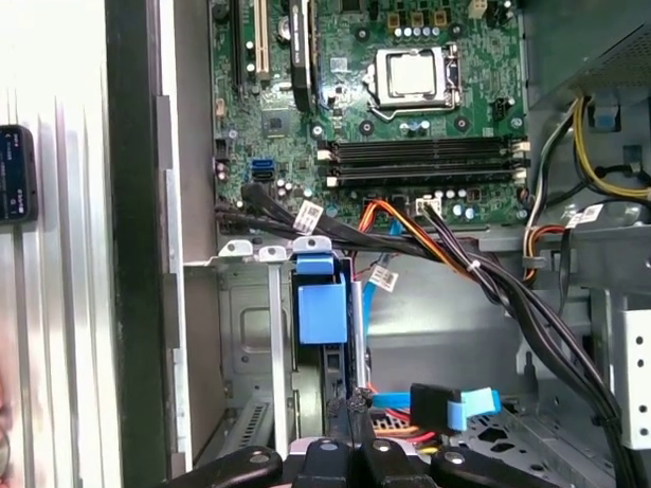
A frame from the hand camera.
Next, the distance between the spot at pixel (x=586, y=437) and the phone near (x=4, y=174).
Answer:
around 46.9 cm
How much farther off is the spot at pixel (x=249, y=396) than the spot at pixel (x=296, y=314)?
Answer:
around 14.4 cm
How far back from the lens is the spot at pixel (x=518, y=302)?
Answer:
around 25.0 cm
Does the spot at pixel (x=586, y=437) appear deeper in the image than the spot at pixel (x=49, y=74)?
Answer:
nope
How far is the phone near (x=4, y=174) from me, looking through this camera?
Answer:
around 33.2 cm
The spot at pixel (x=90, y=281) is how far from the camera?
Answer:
around 34.3 cm
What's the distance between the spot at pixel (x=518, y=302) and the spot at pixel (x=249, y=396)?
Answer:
around 21.4 cm
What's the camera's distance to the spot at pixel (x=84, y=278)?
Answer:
around 34.3 cm
